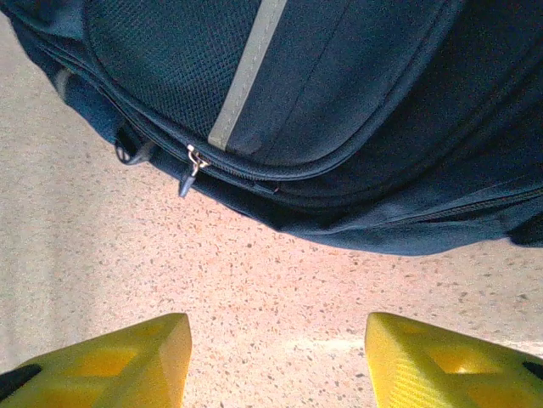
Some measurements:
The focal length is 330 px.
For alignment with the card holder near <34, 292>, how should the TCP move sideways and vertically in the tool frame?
card holder not found

Locate the backpack and estimate the distance from the camera (cm).
<339, 127>, 12.8 centimeters

